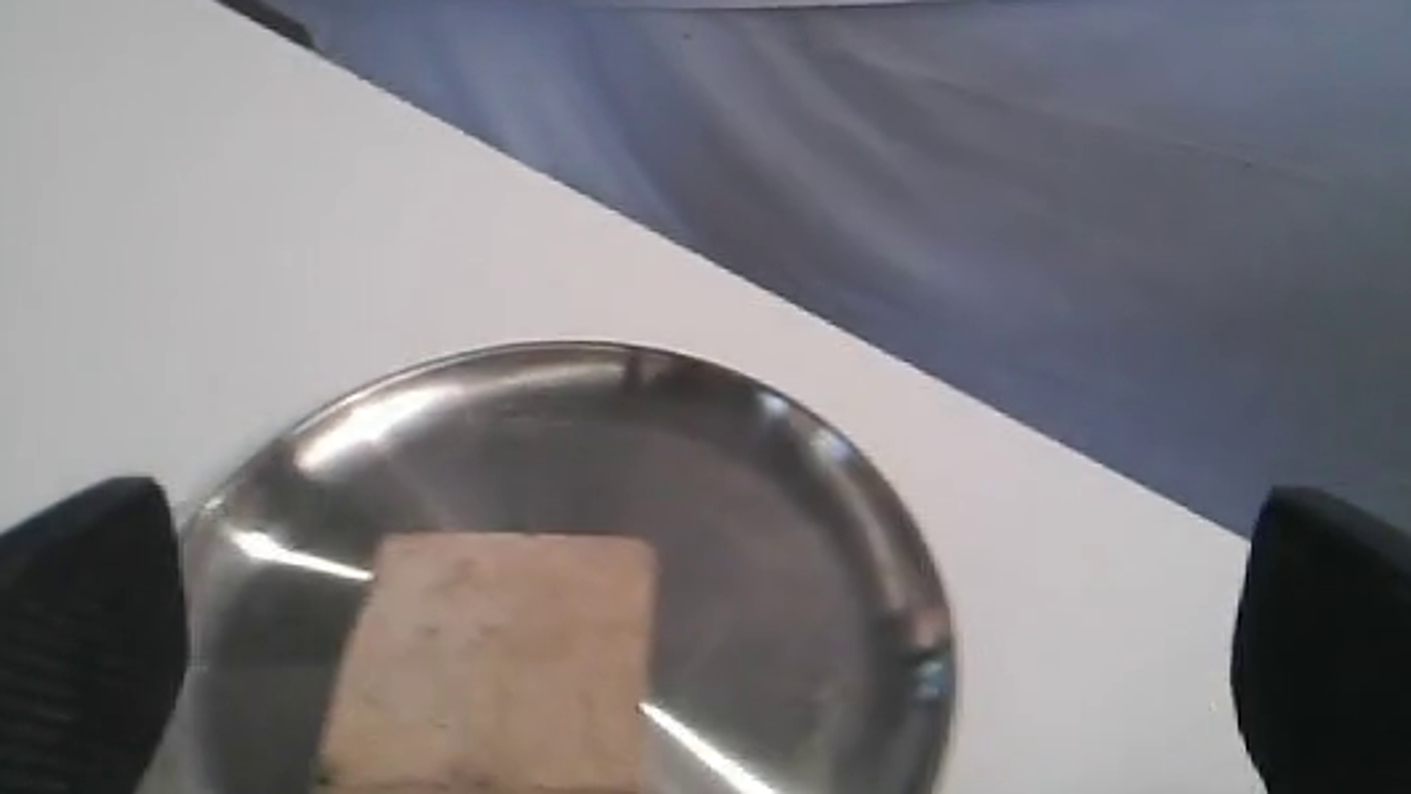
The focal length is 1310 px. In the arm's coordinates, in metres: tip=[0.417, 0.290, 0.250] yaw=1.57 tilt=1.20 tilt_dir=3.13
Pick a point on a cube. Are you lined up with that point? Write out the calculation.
Cube: at (493, 731)
Where the gripper would land if lowered straight down: below the image
Error right in the image ≈ -0.040 m
Error up in the image ≈ 0.101 m
Image right, in the arm's axes = (cos(yaw), sin(yaw)) = (cos(1.57), sin(1.57)) = (0.001, 1.000)
Image up, in the arm's axes = (-sin(yaw), cos(yaw)) = (-1.000, 0.001)
Move = error right * image right + error up * image up = -0.040 * (0.001, 1.000) + 0.101 * (-1.000, 0.001) = (-0.101, -0.040) m
Target = tip + move = (0.417, 0.290) + (-0.101, -0.040) = (0.316, 0.250) m
Distance to move = sqrt((-0.101)^2 + (-0.040)^2) = 0.109 m
Lined up (within 0.02 m)? 0.109 >= 0.02, so no
